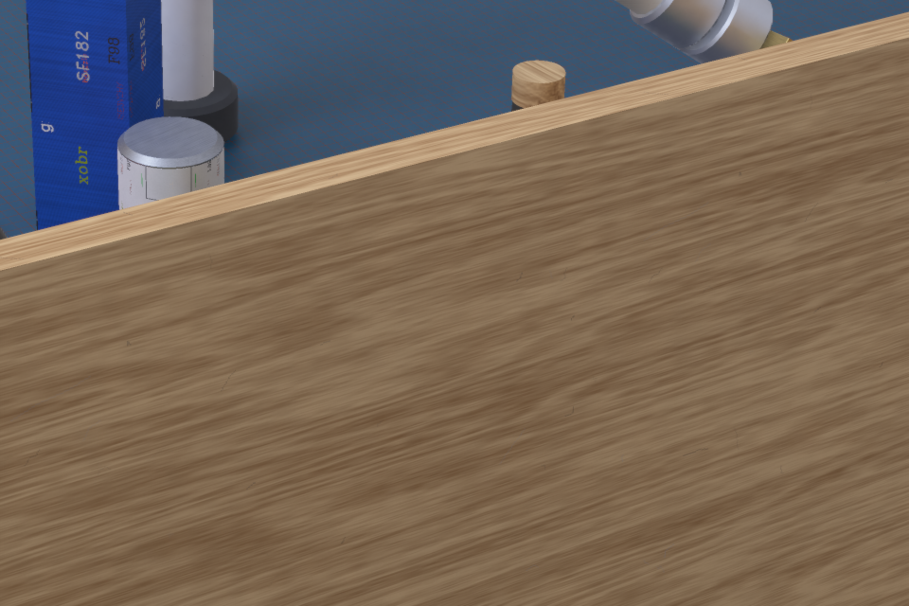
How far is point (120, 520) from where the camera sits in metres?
1.033

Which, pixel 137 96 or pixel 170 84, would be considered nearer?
pixel 137 96

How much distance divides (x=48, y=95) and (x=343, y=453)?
789 mm

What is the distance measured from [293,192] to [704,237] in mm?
203

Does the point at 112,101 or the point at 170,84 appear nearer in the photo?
the point at 112,101

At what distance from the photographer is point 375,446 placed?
3.565 feet

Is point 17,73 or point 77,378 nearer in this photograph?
point 77,378

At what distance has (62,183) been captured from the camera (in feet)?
6.043

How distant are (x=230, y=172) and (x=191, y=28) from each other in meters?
0.104

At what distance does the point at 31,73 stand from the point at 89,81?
4.0cm

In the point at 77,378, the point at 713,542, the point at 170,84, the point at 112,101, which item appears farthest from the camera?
the point at 170,84

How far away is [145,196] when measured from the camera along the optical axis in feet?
5.618

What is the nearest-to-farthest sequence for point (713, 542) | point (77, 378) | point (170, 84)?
1. point (77, 378)
2. point (713, 542)
3. point (170, 84)

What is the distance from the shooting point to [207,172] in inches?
67.46

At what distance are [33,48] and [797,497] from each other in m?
0.744

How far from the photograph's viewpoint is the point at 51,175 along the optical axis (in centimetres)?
184.1

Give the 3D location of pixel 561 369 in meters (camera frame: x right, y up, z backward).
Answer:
(0.043, -0.027, -1.123)

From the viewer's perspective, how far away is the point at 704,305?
1152mm

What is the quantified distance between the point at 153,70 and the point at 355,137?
0.210m

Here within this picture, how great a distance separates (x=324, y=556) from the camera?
1098mm

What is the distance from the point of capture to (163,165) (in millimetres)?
1700

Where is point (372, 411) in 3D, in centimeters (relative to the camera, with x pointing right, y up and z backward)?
(-3.2, -4.2, -107.7)

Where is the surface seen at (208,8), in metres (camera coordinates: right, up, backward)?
(-0.172, 0.206, -1.947)
